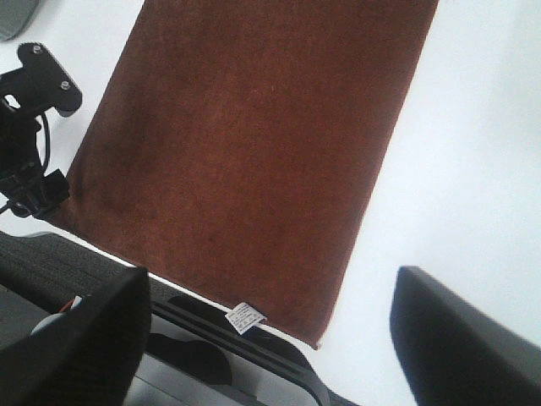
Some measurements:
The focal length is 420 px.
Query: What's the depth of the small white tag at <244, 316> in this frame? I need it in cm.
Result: 42.1 cm
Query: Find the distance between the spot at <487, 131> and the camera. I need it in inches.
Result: 16.2 in
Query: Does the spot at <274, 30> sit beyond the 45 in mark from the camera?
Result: no
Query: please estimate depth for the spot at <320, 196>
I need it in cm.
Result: 43.7 cm
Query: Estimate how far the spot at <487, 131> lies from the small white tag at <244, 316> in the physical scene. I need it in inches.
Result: 11.7 in
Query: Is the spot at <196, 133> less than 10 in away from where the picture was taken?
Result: no
